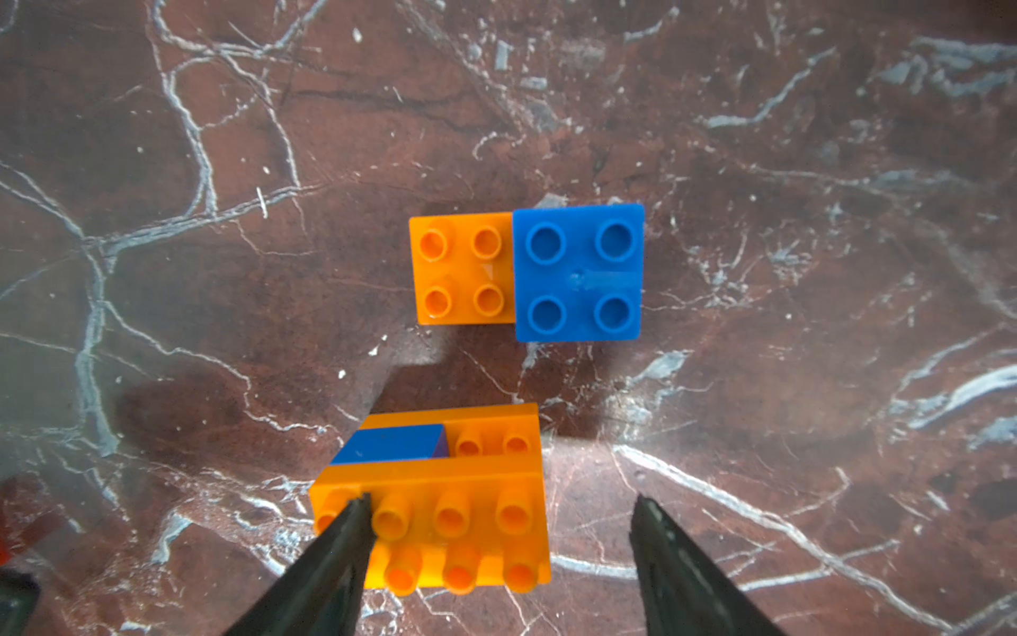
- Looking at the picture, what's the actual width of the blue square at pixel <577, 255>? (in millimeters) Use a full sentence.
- A grasp on the blue square at pixel <577, 255> requires a jaw opening of about 32mm.
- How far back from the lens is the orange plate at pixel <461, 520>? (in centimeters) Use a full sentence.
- In this image, the depth of the orange plate at pixel <461, 520> is roughly 9.4cm.
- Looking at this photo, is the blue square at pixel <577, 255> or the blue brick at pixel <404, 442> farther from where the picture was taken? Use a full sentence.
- Between the blue square at pixel <577, 255> and the blue brick at pixel <404, 442>, the greater distance from the camera belongs to the blue brick.
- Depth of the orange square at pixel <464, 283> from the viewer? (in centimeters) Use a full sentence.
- In this image, the depth of the orange square at pixel <464, 283> is roughly 11.0cm.
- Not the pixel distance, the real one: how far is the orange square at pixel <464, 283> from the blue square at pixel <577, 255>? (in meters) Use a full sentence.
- The Euclidean distance from the orange square at pixel <464, 283> to the blue square at pixel <577, 255> measures 0.038m.
